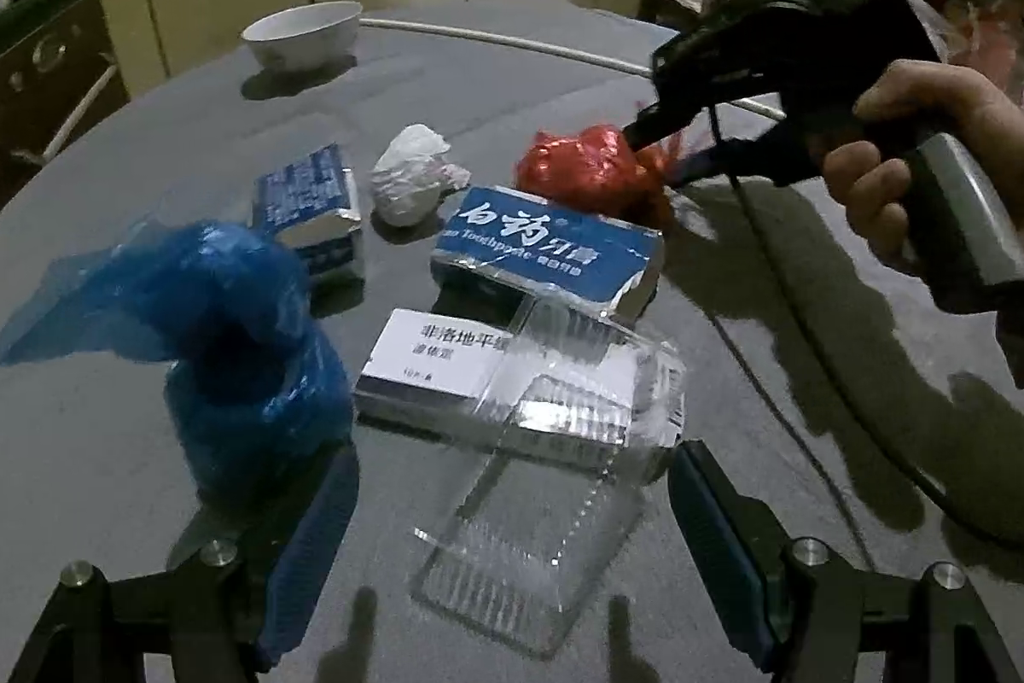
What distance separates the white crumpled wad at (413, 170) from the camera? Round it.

Approximately 26 centimetres

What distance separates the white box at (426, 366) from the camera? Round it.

Approximately 20 centimetres

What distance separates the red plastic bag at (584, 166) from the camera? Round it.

Approximately 25 centimetres

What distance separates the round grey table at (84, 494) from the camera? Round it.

Approximately 17 centimetres

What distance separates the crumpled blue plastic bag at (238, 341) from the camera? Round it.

Approximately 14 centimetres

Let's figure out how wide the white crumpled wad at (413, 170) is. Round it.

Approximately 6 centimetres

